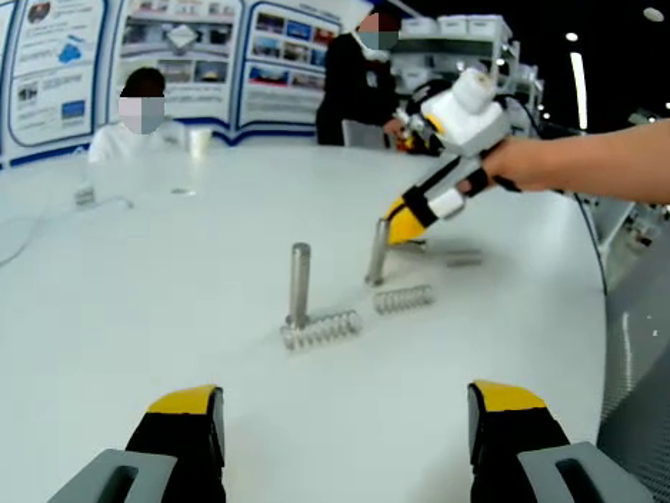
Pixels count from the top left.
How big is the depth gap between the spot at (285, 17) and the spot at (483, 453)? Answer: approx. 1877 mm
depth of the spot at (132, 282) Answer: approx. 216 mm
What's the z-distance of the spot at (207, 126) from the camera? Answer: approx. 2036 mm
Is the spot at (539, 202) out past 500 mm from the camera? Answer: yes
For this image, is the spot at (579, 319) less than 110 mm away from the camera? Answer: no
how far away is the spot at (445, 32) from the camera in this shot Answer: approx. 1959 mm
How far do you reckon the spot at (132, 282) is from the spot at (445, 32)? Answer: approx. 2804 mm
